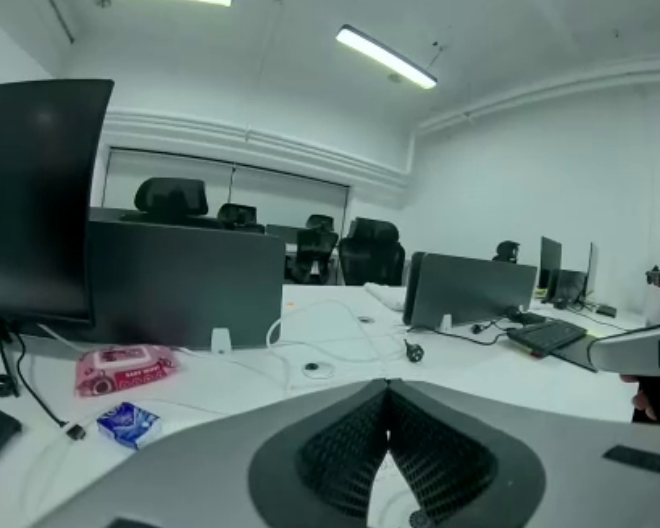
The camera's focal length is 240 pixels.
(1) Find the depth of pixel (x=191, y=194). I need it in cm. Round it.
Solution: 108 cm
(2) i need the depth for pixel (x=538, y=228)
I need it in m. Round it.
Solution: 1.90 m
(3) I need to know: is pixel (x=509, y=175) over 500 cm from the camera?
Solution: No
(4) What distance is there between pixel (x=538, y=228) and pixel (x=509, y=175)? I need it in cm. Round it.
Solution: 75 cm
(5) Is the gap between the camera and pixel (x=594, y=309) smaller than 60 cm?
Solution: No
